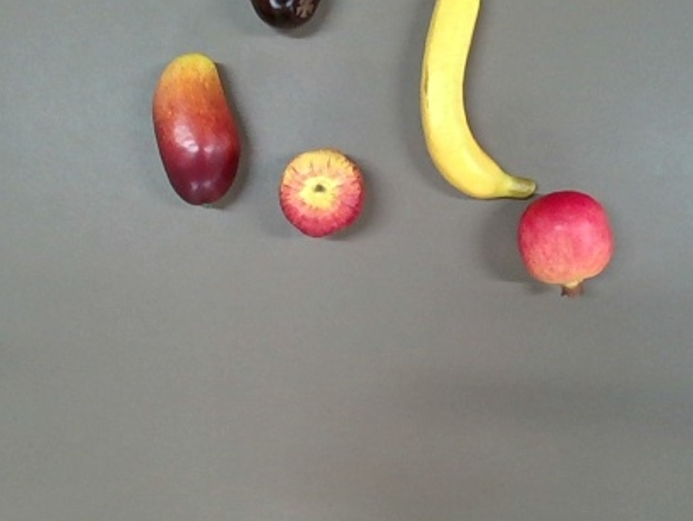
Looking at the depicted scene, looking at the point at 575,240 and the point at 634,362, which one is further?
the point at 634,362

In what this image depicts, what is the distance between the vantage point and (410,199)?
1.943 feet

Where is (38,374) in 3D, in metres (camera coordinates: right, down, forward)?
(-0.296, 0.109, 0.625)

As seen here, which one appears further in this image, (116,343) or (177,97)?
(116,343)

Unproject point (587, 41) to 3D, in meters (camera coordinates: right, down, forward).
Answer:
(0.205, -0.185, 0.572)

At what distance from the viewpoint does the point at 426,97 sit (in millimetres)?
548

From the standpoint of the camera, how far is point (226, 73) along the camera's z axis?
23.24 inches

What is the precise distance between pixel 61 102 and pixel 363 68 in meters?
0.268

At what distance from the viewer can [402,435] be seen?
2.008 feet

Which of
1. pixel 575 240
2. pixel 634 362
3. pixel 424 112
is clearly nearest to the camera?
pixel 575 240

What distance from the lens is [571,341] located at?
59.5 centimetres

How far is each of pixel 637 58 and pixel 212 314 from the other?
17.15 inches

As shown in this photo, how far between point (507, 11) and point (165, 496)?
54.6 centimetres

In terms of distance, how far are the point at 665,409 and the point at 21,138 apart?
2.097 ft

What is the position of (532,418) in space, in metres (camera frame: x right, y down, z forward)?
(0.176, 0.148, 0.604)

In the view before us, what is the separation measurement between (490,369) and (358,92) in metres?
0.275

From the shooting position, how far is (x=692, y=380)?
59.2cm

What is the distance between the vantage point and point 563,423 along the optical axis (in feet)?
1.976

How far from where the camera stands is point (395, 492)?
618 millimetres

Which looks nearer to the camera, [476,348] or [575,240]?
[575,240]

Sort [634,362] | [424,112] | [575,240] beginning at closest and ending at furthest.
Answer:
[575,240] → [424,112] → [634,362]

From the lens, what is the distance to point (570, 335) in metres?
0.595

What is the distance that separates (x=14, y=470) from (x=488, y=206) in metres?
0.525
